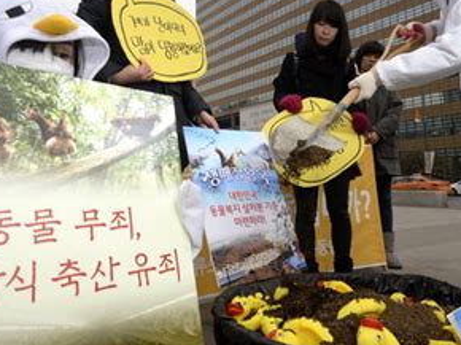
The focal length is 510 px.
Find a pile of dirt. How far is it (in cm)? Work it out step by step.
Location: (345, 328)
Edges: (267, 299), (452, 336)
Apparent size = √((452 - 267)² + (336 - 299)²) = 189 px
True size ≈ 62.0 cm
Depth = focal length × true size / apparent size = 510 × 62.0 / 189 = 167.3 cm
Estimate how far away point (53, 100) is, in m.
1.21
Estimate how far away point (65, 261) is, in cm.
109.0
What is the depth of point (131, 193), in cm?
122.8
